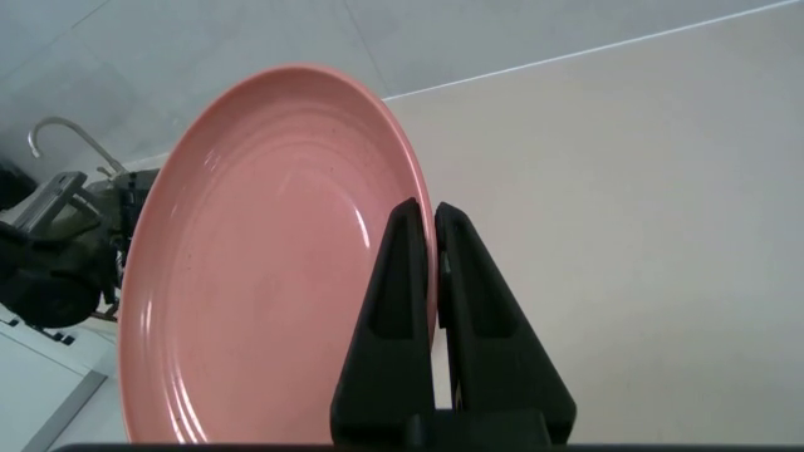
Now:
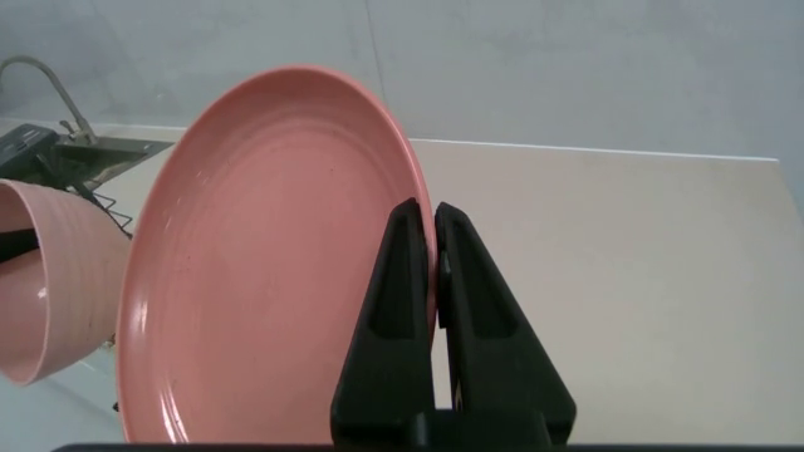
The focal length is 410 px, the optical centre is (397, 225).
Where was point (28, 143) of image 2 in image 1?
[63, 188]
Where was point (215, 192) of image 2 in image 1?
[181, 167]
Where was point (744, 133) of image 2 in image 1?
out of view
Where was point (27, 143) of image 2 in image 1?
[62, 188]
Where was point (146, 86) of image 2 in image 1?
[159, 115]
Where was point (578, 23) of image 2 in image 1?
out of view
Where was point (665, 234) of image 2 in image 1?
[677, 121]
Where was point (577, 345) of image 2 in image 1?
[596, 251]
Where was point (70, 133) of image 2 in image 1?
[109, 177]
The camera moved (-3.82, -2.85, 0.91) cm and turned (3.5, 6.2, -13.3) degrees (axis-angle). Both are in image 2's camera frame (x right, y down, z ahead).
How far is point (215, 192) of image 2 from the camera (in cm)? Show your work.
Match in image 1: (181, 167)
Lens distortion: small
Corrected for the turn = (181, 167) rotated by (-3.5, -6.2, 13.3) degrees = (142, 133)
Parallax in x = 142 - 215 = -73 px
Pixels from centre = 142 - 397 = -255 px
Depth = (focal length * move right - pixels from centre * move ahead) / parallax = (410 * (-3.82) - (-255) * 0.91) / (-73) = (-1566.2 - (-232.05)) / (-73) = -1334.15 / (-73) = 18.3 cm
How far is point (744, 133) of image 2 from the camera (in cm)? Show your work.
Match in image 1: out of view, so can't triangulate
Depth by eye: about 56.1 cm
